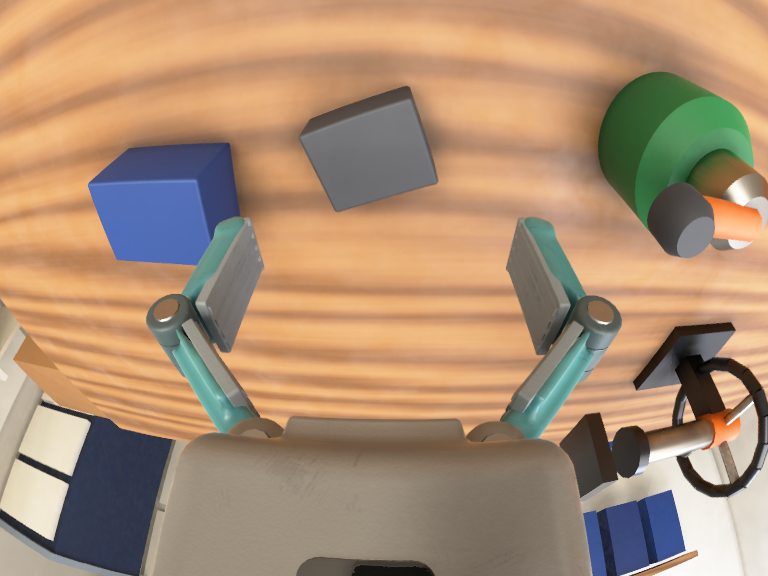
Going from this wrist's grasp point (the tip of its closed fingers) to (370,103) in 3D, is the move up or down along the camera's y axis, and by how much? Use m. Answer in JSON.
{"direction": "up", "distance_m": 0.076}

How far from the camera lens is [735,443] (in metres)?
1.984

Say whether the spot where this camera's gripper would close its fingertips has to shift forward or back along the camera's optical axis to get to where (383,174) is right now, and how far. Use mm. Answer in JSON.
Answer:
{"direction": "forward", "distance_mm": 51}

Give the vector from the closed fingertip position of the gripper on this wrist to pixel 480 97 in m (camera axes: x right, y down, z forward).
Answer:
(0.053, -0.088, 0.047)

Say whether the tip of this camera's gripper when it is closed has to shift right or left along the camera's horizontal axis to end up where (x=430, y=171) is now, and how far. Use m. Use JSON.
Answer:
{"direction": "right", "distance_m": 0.024}

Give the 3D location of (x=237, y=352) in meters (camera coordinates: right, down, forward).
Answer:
(-0.148, 0.065, 0.352)

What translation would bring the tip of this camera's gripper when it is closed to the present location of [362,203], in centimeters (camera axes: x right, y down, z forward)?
(-1.2, -2.9, 6.4)

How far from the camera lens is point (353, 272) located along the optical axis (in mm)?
274

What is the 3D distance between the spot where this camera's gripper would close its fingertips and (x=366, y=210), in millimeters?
107

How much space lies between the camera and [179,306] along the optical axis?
0.309ft

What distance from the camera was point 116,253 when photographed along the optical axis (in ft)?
0.650

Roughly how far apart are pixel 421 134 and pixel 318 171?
56 mm

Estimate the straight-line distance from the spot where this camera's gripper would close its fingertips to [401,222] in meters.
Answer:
0.111

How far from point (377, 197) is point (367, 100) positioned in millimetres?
53

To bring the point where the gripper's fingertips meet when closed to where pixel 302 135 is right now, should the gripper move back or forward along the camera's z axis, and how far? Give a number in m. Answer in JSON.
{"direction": "forward", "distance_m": 0.036}

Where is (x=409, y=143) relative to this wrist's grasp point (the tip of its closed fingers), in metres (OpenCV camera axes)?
(0.013, -0.054, 0.039)

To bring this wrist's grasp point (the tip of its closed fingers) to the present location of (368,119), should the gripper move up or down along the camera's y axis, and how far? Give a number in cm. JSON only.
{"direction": "up", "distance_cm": 6.3}

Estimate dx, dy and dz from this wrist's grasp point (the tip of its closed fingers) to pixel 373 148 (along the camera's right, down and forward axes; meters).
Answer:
(-0.005, -0.052, 0.041)

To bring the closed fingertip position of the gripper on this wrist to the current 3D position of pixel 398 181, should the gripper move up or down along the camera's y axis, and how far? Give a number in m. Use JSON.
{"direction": "up", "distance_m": 0.038}

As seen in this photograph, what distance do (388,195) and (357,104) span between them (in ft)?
0.172
